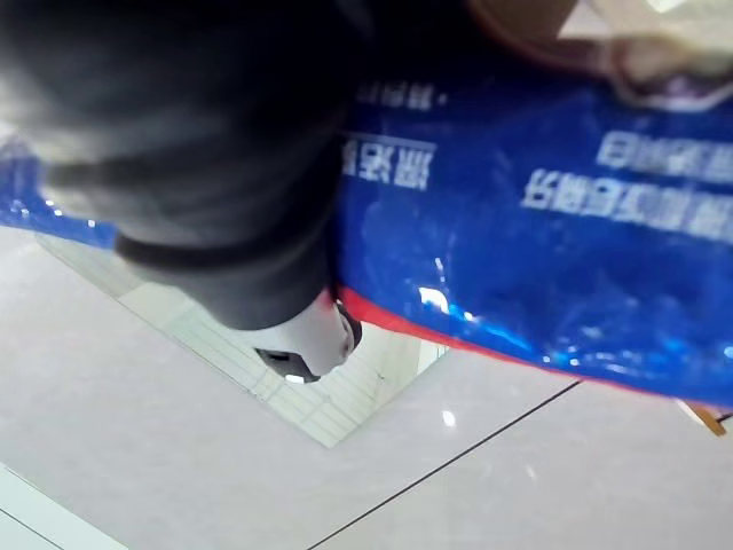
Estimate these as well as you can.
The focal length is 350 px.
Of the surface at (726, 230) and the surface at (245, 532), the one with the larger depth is the surface at (245, 532).
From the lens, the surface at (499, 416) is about 68.6 cm away.
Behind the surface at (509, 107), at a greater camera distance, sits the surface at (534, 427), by 61.6 cm.
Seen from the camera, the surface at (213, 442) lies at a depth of 85.5 cm.
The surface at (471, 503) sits 78.2 cm from the camera.
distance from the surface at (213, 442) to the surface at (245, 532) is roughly 31.5 cm
